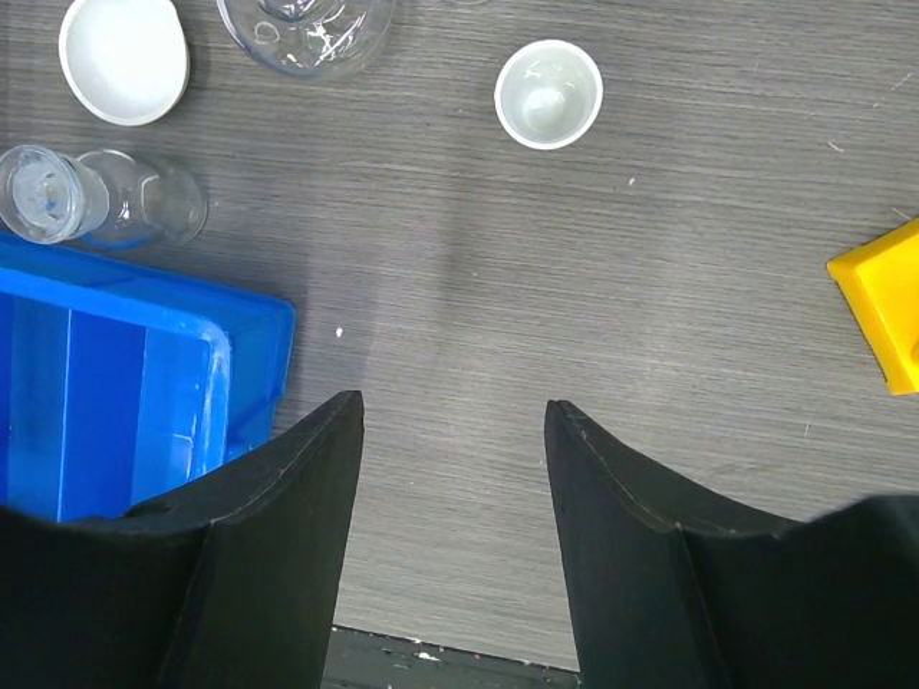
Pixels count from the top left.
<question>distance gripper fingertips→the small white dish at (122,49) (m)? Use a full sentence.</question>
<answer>The small white dish at (122,49) sits 0.267 m from the gripper's fingertips.</answer>
